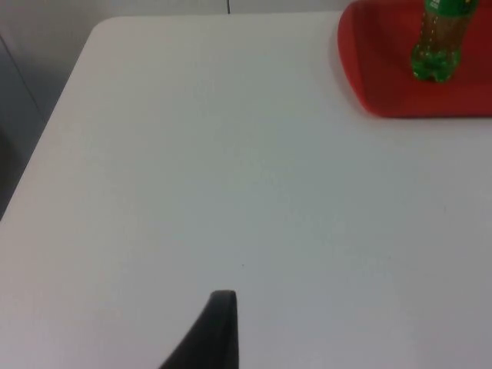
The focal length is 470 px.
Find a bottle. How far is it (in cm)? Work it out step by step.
Position in the image: (436, 54)
Edge pixels: (420, 32), (461, 43)
Size in the image = sqrt((461 - 420)**2 + (43 - 32)**2) = 42 px
Actual size ~ 5.0 cm
Depth = focal length * actual size / size in the image = 470 * 5.0 / 42 = 56.0 cm
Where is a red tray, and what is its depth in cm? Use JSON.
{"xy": [378, 30], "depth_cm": 68.6}
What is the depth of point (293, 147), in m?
0.551
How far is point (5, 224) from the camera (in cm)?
50.1
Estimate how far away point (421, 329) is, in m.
0.405
